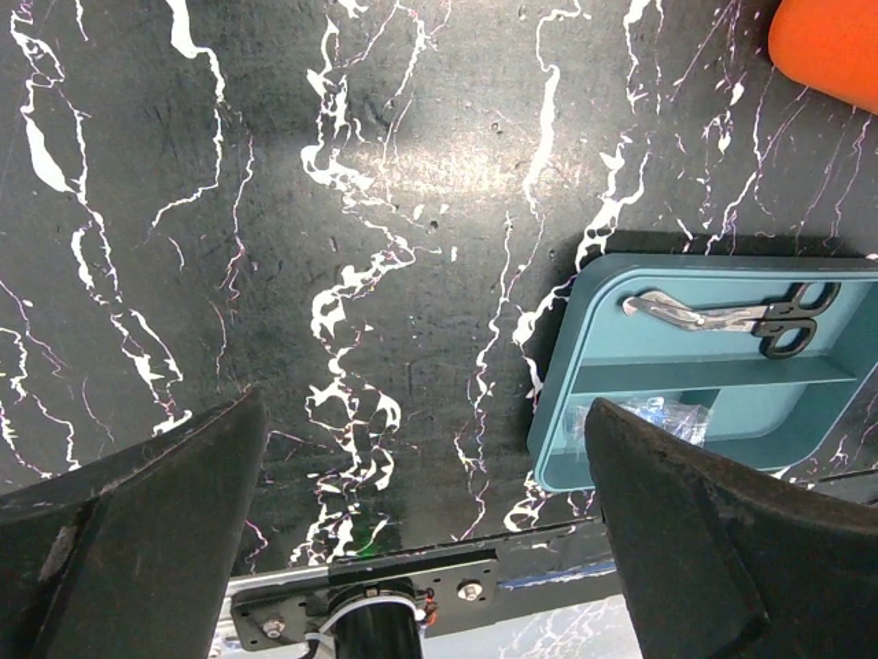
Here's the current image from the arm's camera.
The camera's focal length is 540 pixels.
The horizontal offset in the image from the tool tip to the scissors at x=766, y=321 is 20.3 cm to the right.
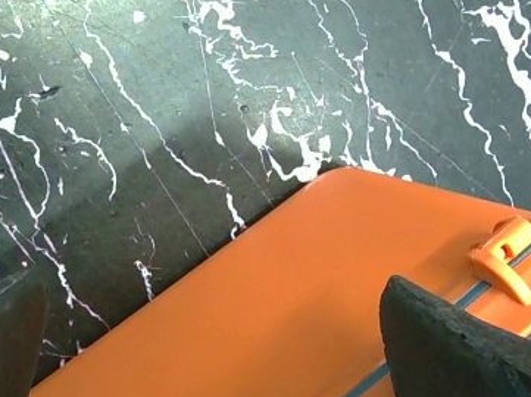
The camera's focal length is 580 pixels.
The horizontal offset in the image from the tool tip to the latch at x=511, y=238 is 7.9 cm to the right.
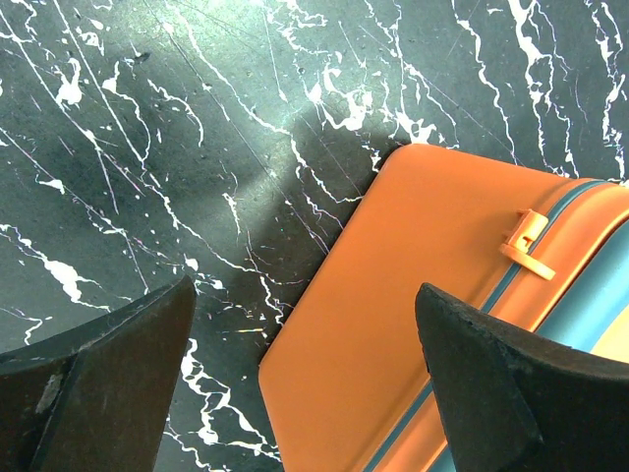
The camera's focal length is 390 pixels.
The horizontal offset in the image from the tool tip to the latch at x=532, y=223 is 8.5 cm to the right.
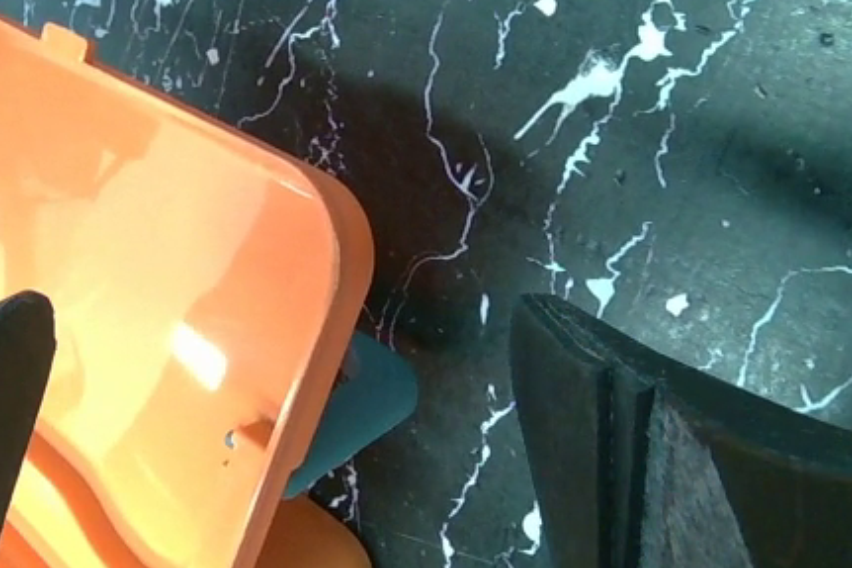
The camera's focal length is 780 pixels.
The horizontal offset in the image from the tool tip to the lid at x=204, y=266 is 2.3 cm to the left.
